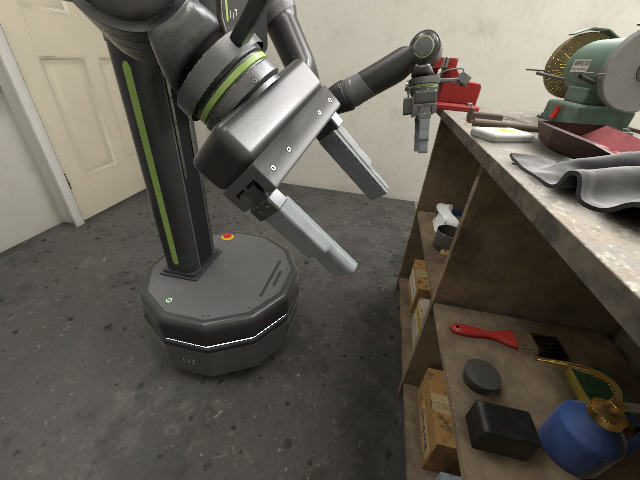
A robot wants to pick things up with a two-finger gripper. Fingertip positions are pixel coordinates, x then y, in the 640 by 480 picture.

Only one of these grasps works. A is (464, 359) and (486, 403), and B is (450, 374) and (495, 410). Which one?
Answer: A

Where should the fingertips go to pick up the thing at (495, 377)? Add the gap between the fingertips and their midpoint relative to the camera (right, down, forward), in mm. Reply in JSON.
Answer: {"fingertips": [[457, 364], [503, 396]], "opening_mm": 82, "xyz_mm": [292, 256, 530]}

